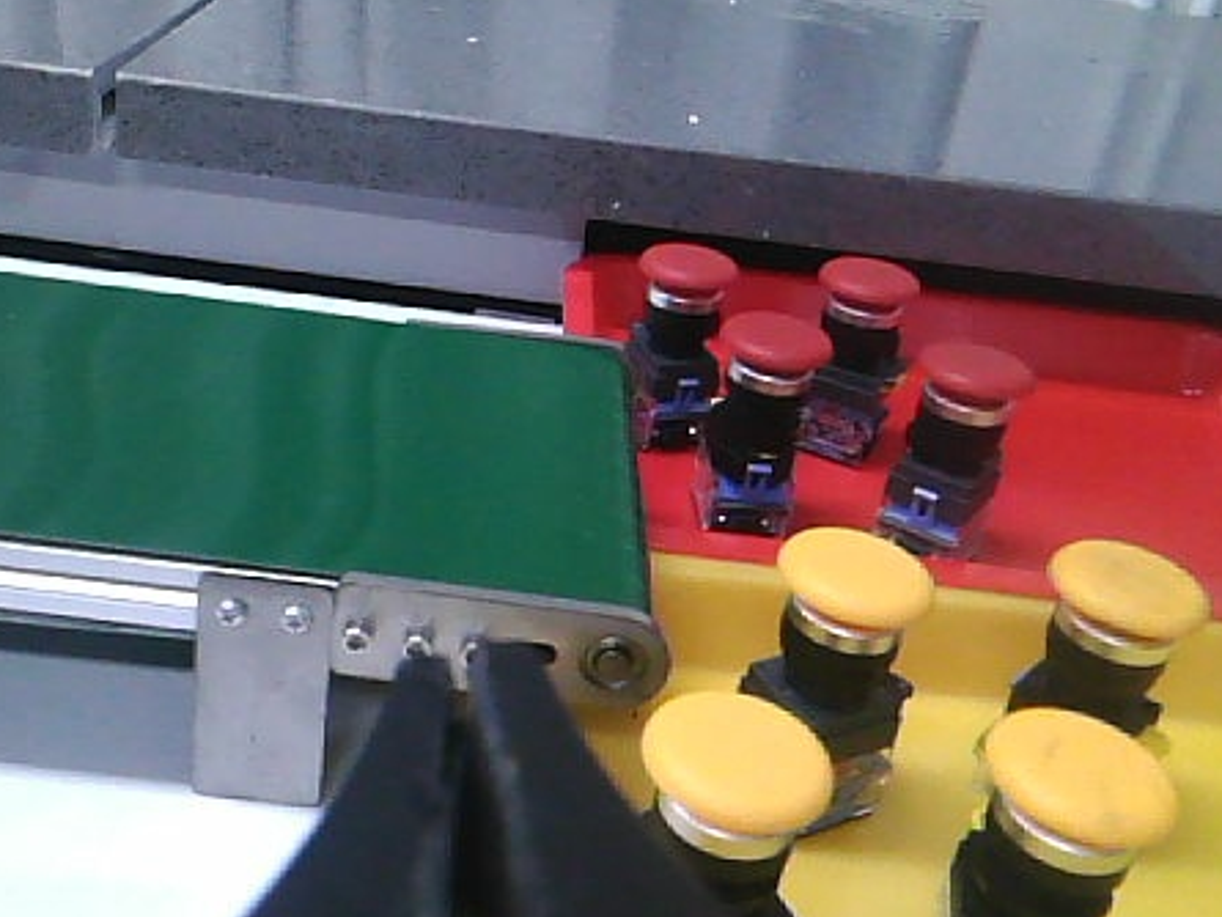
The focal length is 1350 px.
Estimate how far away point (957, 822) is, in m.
0.367
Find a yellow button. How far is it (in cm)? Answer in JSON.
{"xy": [726, 753], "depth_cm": 27.2}
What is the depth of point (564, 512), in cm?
36.1
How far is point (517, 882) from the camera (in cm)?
8.1
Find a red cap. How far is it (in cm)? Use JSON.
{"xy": [682, 267], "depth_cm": 51.0}
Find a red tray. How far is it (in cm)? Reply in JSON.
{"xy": [1176, 437], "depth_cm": 59.4}
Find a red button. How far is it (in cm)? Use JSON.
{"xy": [976, 374], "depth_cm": 44.4}
